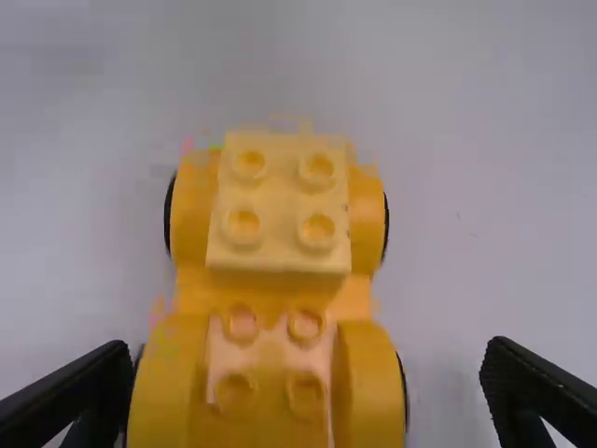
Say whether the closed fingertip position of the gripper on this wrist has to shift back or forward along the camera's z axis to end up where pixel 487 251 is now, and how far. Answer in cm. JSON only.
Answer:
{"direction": "forward", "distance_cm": 3.5}

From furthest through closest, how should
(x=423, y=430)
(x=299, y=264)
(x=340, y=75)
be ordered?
(x=340, y=75) → (x=423, y=430) → (x=299, y=264)

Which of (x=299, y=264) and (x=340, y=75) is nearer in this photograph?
(x=299, y=264)

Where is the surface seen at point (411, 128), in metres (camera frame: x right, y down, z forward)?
(0.044, -0.042, 0.152)

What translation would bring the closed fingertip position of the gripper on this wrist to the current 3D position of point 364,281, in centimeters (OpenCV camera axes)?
(1.5, -2.0, 0.0)

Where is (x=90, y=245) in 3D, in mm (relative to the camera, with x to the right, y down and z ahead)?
(-68, 6, 114)

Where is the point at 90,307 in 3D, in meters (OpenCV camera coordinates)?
(-0.064, 0.023, 0.106)

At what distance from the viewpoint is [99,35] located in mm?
156

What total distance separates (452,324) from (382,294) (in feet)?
0.079

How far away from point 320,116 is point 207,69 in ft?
0.173

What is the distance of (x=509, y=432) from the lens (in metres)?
0.083

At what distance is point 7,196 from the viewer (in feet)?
0.389

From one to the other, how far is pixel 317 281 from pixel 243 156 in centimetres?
3.5

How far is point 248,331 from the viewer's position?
85 millimetres

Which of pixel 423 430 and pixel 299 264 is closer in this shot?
pixel 299 264

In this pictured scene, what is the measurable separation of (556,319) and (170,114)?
0.157 m

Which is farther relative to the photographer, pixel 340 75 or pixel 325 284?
pixel 340 75

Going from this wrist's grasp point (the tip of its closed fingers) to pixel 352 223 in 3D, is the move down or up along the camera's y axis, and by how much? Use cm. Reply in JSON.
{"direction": "up", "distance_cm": 3.5}

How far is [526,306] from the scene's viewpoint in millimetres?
122

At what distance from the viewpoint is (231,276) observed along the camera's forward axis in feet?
0.274

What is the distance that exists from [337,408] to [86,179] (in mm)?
110

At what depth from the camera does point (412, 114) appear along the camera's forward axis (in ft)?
0.510

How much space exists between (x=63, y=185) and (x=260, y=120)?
7.3 centimetres

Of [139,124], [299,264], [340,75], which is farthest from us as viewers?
[340,75]

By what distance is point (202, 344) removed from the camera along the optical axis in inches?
3.10

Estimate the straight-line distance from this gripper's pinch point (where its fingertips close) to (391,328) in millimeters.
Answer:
32

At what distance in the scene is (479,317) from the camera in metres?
0.118
